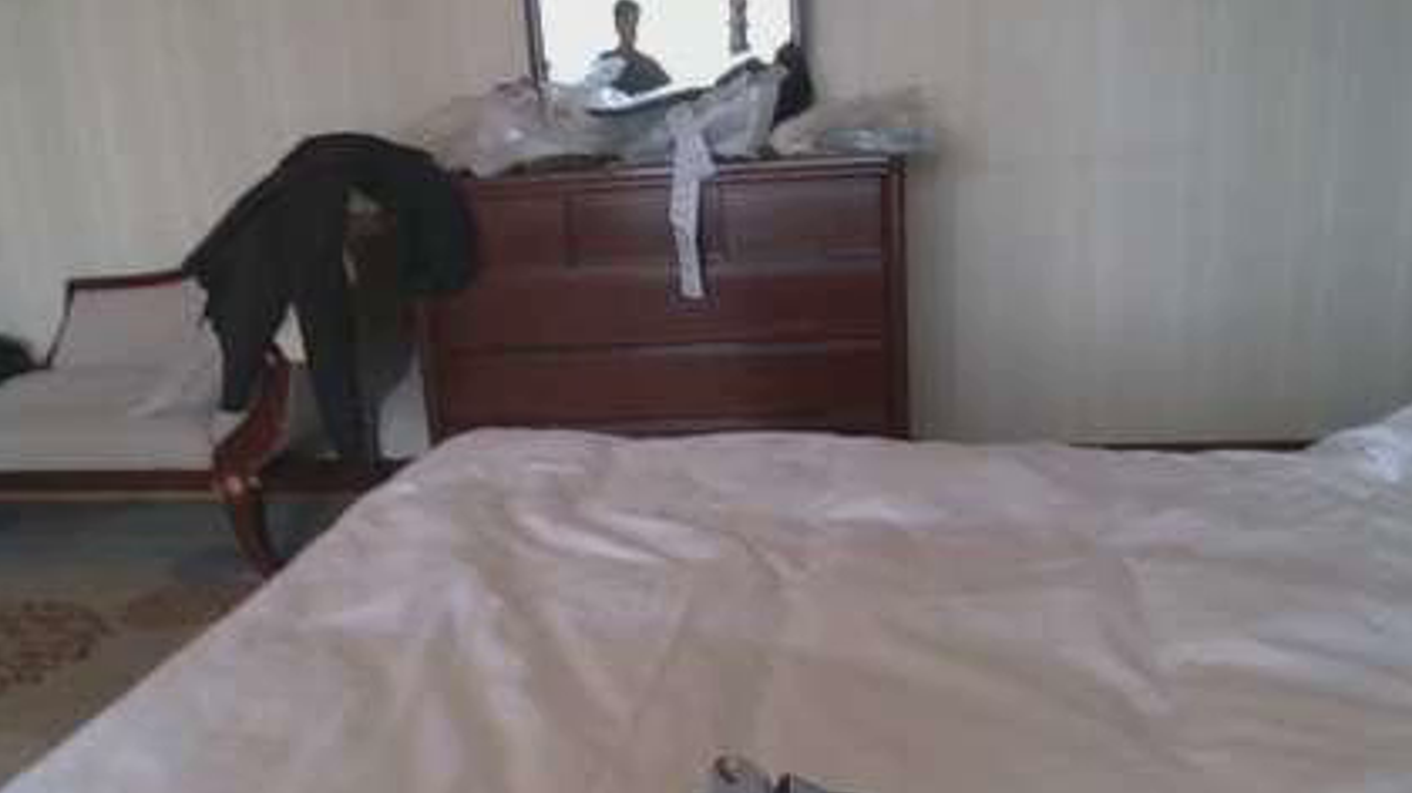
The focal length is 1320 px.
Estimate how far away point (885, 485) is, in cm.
140.0
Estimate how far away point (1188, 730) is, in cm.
86.0
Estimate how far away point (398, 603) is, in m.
1.144
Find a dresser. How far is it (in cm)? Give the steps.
Pixel: (573, 327)
Edges: (431, 300), (902, 296)
Span in the image = √((902 - 431)² + (300 - 296)²) = 471 px
True span ≈ 110.9 cm
Distance from the camera = focal length × true span / span in the image = 1320 × 110.9 / 471 = 310.8 cm
